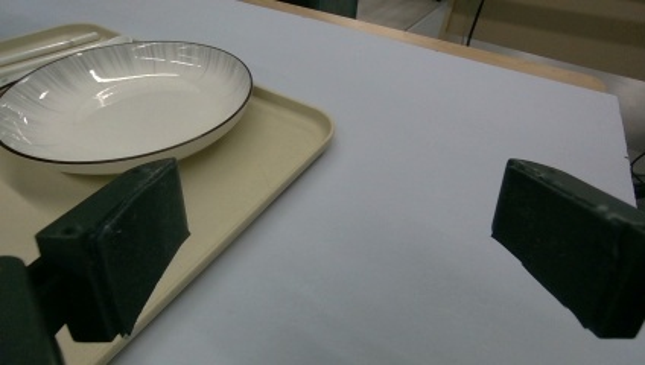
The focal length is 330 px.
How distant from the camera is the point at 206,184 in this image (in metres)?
0.23

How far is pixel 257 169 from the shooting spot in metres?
0.24

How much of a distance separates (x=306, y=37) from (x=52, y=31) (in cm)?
29.6

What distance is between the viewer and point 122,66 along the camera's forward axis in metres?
0.31

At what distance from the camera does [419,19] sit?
246.7 cm

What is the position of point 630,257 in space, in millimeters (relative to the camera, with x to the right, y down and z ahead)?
(55, 14, 59)

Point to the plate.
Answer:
[122,90]

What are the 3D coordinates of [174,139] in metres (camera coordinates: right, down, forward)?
(-0.117, -0.034, 0.262)

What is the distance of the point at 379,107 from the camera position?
0.31 meters

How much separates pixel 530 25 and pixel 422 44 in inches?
43.27

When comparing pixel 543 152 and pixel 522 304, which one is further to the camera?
pixel 543 152

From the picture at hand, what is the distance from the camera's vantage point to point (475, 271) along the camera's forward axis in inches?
7.48

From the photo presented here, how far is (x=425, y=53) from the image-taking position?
40.9 cm

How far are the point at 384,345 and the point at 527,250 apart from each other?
0.330 feet

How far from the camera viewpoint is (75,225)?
5.8cm

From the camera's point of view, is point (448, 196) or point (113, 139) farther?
point (113, 139)

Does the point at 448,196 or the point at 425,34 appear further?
the point at 425,34

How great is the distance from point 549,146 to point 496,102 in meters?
0.07
